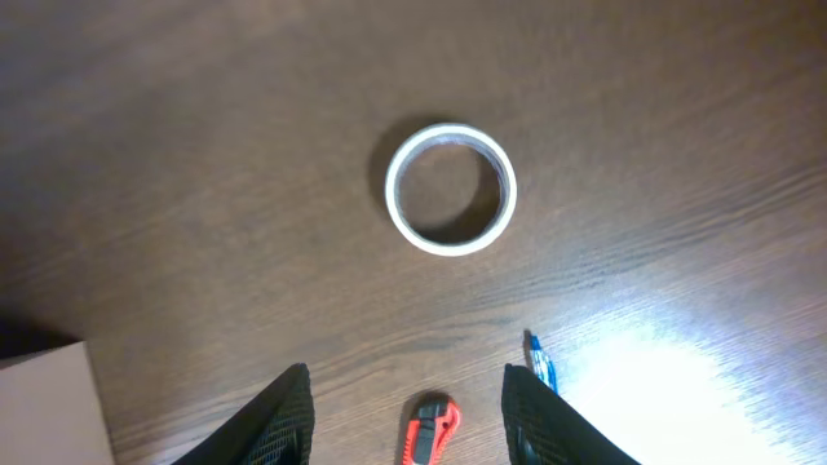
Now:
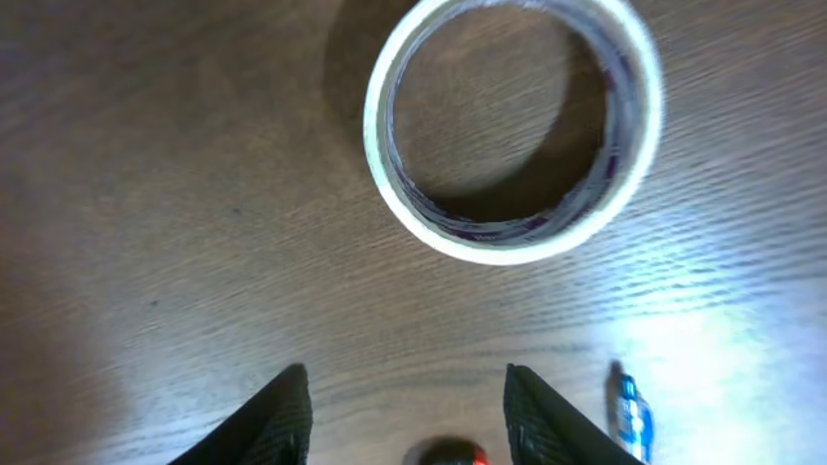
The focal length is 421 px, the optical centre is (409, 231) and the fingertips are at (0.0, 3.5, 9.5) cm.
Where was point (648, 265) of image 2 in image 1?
[534, 266]
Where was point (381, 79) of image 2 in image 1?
[394, 174]
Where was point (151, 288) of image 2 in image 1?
[256, 288]
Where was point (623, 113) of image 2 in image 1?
[503, 185]
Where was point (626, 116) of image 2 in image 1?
[503, 186]
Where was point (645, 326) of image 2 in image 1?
[540, 304]
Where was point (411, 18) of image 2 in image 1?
[407, 147]
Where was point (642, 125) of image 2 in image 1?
[509, 188]
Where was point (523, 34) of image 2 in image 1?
[458, 155]
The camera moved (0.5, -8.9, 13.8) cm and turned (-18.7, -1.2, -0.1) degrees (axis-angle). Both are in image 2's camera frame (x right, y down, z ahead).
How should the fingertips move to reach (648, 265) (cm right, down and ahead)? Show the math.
Match in image 1: (534, 266)
Lens distortion: small
Without the rotation = (534, 266) rotated by (18.7, 1.2, 0.1) degrees = (547, 126)
Disparity in y = 126 - 265 = -139 px
Pixels from centre = 126 - 231 = -105 px
Depth = (focal length * move down - pixels from centre * move ahead) / disparity = (421 * (-8.9) - (-105) * 13.8) / (-139) = (-3746.9 - (-1449)) / (-139) = -2297.9 / (-139) = 16.5 cm
Right of the camera = (x - centre x) * depth / focal length = (648 - 409) * 16.5 / 421 = 9.4 cm
Down from the camera = (y - centre y) * depth / focal length = (265 - 231) * 16.5 / 421 = 1.3 cm
From the fingertips = (right, down, depth) - fingertips = (9.4, 1.3, 16.5) - (0.0, 3.5, 9.5) = (9.4, -2.2, 7.0) cm
Between the fingers? no
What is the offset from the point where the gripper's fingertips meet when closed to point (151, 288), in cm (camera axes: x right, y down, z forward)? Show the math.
Match in image 1: (256, 288)
Lens distortion: small
Without the rotation = (256, 288) rotated by (18.7, 1.2, 0.1) degrees = (265, 149)
Disparity in y = 149 - 288 = -139 px
Pixels from centre = 149 - 231 = -82 px
Depth = (focal length * move down - pixels from centre * move ahead) / disparity = (421 * (-8.9) - (-82) * 13.8) / (-139) = (-3746.9 - (-1131.6)) / (-139) = -2615.3 / (-139) = 18.8 cm
Right of the camera = (x - centre x) * depth / focal length = (151 - 409) * 18.8 / 421 = -11.5 cm
Down from the camera = (y - centre y) * depth / focal length = (288 - 231) * 18.8 / 421 = 2.5 cm
From the fingertips = (right, down, depth) - fingertips = (-11.5, 2.5, 18.8) - (0.0, 3.5, 9.5) = (-11.5, -1.0, 9.3) cm
Between the fingers? no
